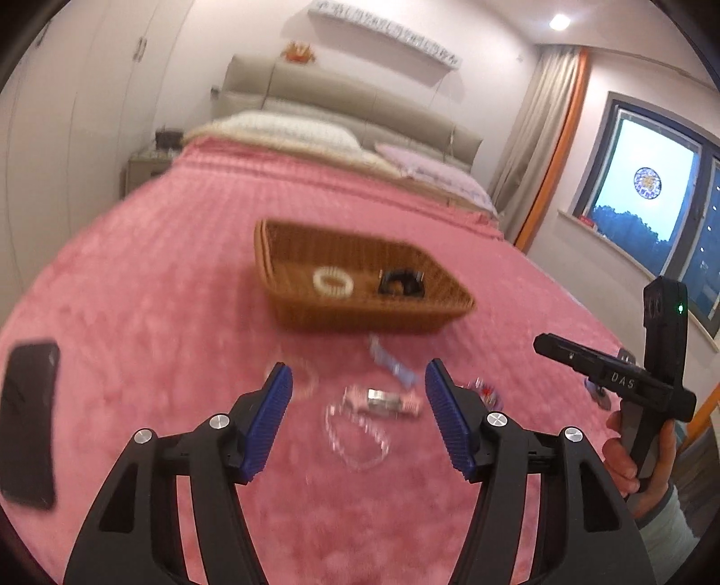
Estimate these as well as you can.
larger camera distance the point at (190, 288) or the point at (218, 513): The point at (190, 288).
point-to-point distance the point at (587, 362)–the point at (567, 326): 0.63 m.
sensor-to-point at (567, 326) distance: 0.63 m.
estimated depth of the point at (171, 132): 1.25 m.
